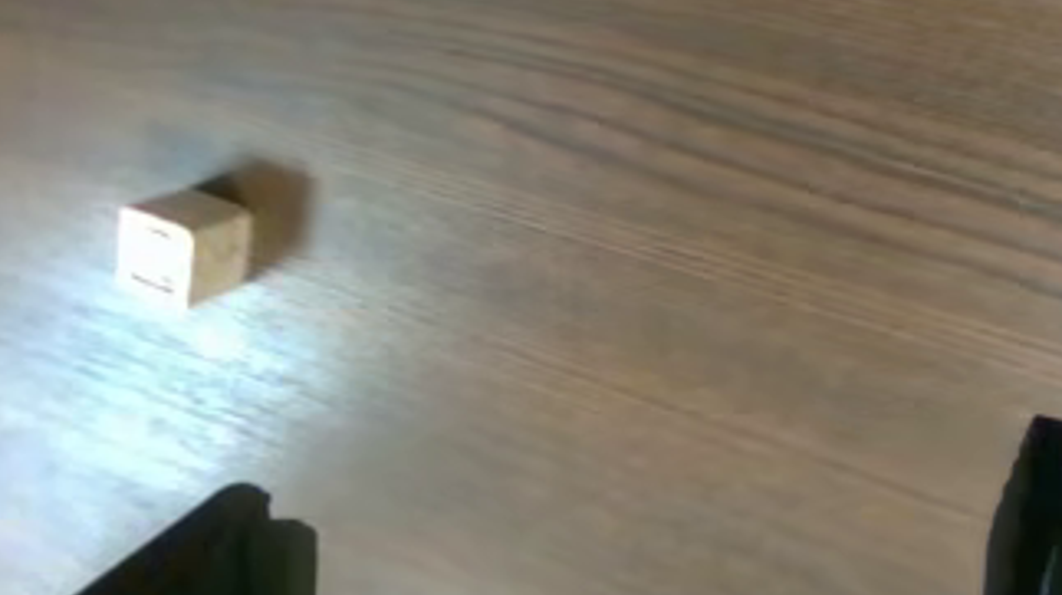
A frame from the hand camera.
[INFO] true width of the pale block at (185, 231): 1.7 inches
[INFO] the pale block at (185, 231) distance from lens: 13.9 inches
